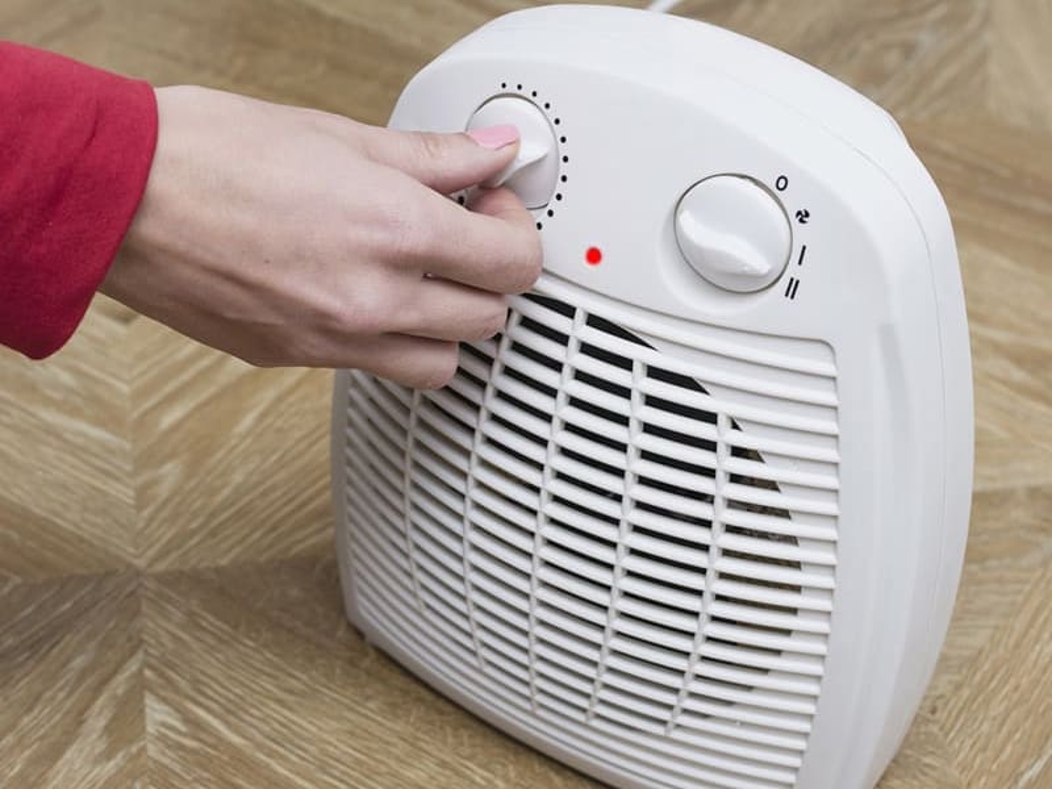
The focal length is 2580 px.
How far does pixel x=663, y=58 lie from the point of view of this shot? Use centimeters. Approximately 89.2 cm.
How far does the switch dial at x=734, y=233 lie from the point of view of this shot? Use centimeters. Approximately 87.9 cm.
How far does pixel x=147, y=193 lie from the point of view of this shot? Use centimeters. Approximately 86.3 cm.
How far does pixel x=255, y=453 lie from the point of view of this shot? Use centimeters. Approximately 119.7 cm.
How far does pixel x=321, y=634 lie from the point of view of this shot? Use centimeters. Approximately 110.2 cm.
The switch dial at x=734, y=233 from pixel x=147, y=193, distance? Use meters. Approximately 0.198 m.
